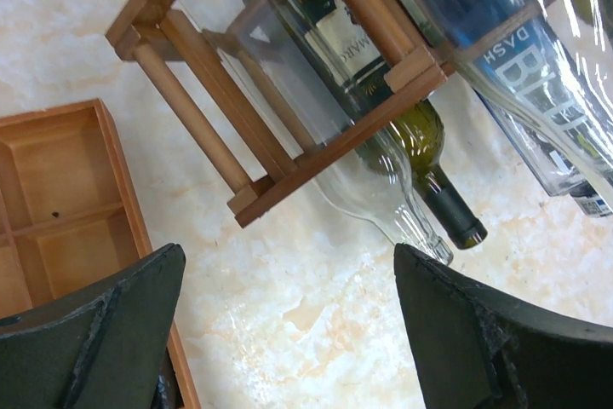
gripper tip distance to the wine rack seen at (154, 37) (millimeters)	141
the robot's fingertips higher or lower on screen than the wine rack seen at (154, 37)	lower
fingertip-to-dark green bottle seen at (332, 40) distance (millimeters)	202
